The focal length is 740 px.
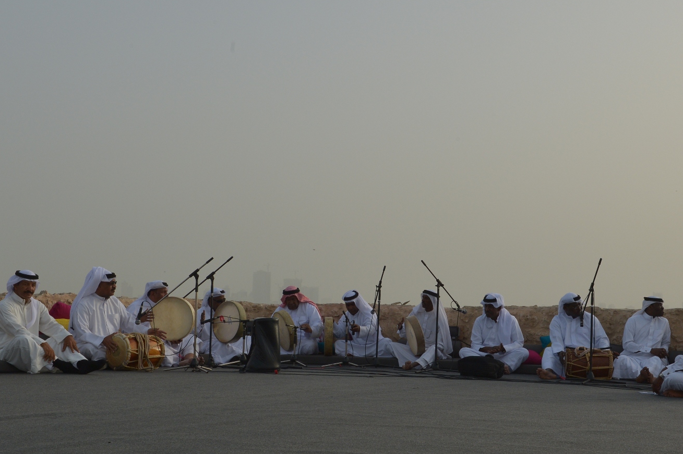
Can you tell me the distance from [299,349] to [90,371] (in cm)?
381

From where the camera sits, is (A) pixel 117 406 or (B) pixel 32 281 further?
(B) pixel 32 281

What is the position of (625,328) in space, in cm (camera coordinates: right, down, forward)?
(378, 135, 957)

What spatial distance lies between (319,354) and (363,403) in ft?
20.0

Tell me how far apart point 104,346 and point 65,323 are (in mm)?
1751

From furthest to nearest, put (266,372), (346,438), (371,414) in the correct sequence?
(266,372) → (371,414) → (346,438)

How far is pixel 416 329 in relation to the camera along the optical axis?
33.9 feet

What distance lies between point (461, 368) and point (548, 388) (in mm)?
1574

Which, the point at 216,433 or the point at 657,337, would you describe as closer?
the point at 216,433

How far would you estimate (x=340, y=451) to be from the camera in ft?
11.3

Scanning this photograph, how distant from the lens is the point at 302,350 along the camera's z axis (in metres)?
11.5

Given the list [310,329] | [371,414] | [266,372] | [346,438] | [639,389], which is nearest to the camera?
[346,438]

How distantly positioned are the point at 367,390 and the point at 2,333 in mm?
4499

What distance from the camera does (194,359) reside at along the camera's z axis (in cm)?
899

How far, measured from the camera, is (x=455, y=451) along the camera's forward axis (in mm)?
3480

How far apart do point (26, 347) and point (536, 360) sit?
254 inches

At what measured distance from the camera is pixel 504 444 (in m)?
3.67

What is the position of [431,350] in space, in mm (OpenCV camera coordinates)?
(1282, 1766, 10412)

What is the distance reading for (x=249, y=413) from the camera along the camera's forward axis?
4.79 metres

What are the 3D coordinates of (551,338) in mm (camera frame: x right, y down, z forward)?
(2879, 1529, 9922)

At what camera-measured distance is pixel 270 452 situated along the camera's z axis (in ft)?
11.2

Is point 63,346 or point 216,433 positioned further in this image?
point 63,346

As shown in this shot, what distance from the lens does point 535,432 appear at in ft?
13.3
